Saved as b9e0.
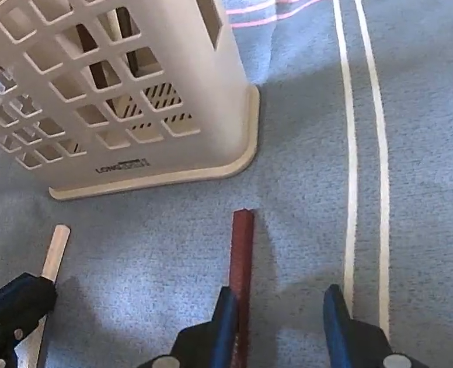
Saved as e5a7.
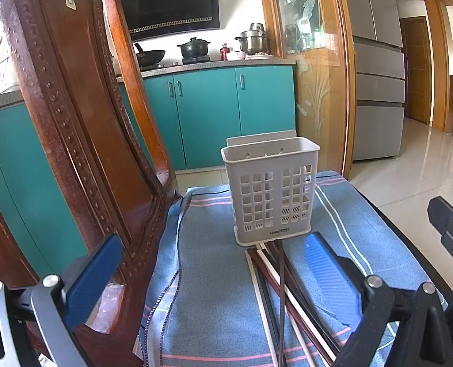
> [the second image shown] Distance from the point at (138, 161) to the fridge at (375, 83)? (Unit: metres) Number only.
1.826
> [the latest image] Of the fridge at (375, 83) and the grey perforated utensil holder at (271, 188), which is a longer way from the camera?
fridge
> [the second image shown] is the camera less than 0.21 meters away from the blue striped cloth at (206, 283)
No.
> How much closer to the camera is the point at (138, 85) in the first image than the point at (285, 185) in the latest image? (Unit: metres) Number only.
0.206
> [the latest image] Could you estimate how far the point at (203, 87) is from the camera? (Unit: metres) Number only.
1.428
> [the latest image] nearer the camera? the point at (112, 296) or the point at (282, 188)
point at (112, 296)
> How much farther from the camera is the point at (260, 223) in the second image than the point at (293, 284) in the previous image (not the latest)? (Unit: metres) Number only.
0.228
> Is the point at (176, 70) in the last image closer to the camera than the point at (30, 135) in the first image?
No.
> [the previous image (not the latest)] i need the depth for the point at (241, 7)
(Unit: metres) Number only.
0.236
